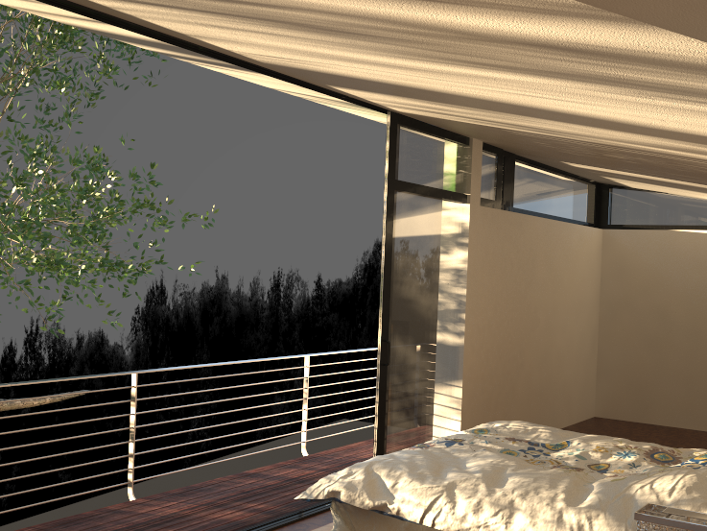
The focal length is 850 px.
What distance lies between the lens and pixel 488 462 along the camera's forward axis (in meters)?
3.76

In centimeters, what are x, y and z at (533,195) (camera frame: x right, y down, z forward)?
(162, -63, 752)

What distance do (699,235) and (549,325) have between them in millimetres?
1908

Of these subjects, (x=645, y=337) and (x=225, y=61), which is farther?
(x=645, y=337)

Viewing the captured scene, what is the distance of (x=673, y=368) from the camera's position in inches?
326

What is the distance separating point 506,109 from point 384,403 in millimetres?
2160

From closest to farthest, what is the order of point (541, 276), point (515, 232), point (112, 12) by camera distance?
point (112, 12) → point (515, 232) → point (541, 276)

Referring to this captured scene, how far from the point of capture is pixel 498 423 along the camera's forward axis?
4.74m

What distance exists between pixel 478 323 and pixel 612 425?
2.62 meters

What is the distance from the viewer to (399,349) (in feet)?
18.6

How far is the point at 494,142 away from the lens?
6.39 metres

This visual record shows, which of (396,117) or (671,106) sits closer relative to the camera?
(671,106)

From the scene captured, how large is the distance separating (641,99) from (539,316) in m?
4.40

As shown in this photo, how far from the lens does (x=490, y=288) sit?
668 cm

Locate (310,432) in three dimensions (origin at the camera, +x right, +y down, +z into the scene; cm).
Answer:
(-209, 816, 4156)

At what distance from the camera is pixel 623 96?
3.28m

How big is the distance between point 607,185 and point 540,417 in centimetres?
273

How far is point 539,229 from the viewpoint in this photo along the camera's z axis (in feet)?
24.3

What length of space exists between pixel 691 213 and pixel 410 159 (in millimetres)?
3982

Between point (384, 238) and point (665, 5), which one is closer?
point (665, 5)

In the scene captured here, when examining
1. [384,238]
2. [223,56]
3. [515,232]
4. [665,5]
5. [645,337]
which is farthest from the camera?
[645,337]

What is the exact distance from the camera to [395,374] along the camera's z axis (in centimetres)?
565

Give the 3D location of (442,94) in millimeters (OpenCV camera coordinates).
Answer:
(449, -854, 4235)
